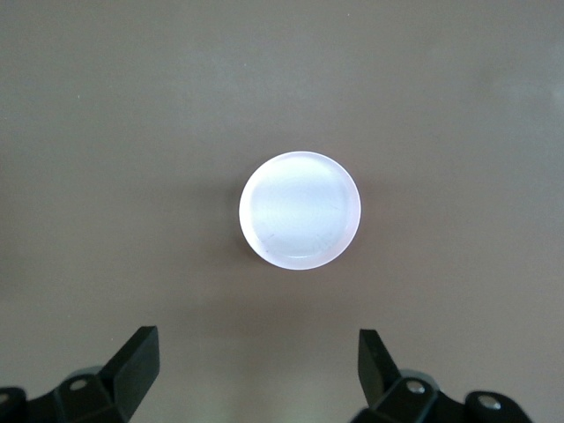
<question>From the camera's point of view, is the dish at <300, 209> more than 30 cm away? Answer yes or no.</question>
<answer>Yes.</answer>
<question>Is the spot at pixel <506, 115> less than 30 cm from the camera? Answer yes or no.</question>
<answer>No.</answer>
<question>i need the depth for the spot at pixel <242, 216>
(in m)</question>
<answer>0.519</answer>
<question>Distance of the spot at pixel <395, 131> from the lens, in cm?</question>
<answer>51.8</answer>
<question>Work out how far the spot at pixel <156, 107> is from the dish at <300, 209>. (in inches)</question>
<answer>10.3</answer>
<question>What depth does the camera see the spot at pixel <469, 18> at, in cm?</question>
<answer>48.7</answer>
